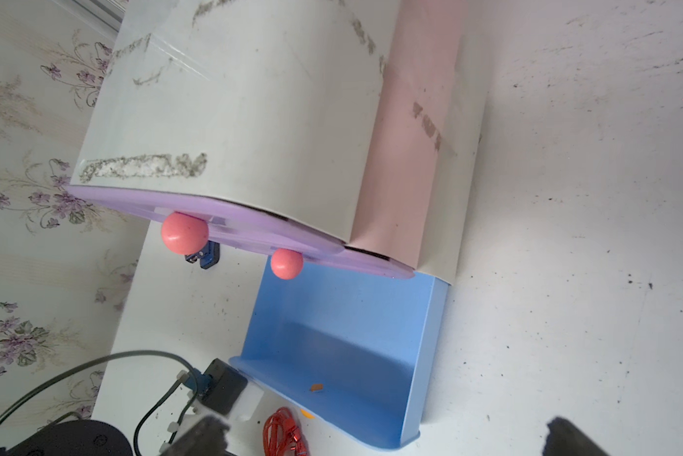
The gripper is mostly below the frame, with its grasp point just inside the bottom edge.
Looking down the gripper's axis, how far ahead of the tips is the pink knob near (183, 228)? 10.0 centimetres.
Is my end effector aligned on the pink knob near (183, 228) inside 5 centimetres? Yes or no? No.
